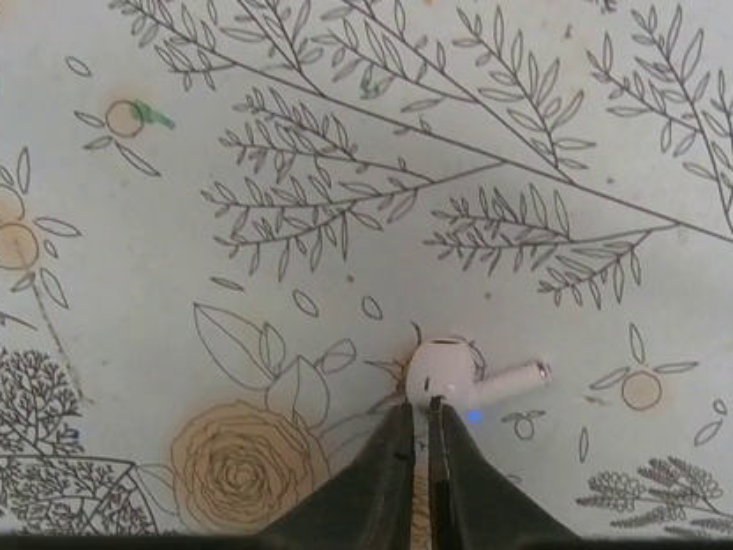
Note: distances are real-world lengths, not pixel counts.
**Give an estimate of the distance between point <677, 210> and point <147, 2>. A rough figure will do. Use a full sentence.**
A straight line from point <677, 210> to point <147, 2> would be 12 cm long.

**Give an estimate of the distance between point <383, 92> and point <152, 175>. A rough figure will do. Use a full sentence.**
A straight line from point <383, 92> to point <152, 175> would be 6 cm long.

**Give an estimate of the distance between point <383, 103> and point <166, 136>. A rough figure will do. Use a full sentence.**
A straight line from point <383, 103> to point <166, 136> would be 5 cm long.

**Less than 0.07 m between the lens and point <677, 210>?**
No.

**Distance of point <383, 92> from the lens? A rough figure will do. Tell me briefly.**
The distance between the lens and point <383, 92> is 15 cm.

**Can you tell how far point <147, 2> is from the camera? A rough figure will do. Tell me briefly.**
Looking through the camera, point <147, 2> is about 16 cm away.

